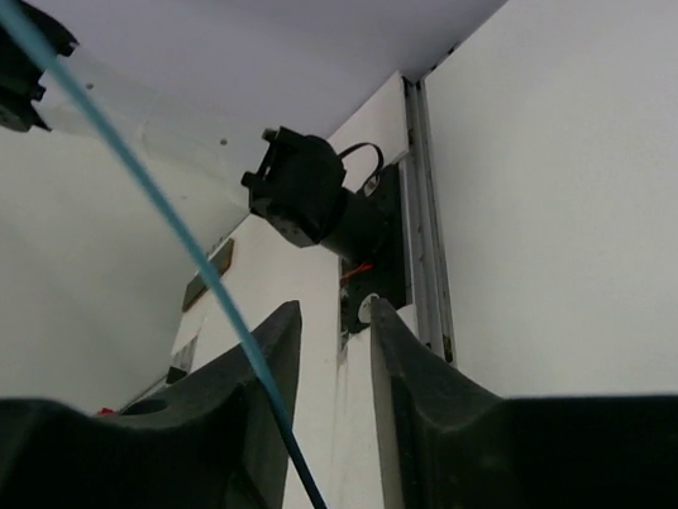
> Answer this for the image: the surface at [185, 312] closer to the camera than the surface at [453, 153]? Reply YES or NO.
NO
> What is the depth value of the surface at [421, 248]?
approx. 0.458 m
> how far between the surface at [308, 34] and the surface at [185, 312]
approx. 0.575 m
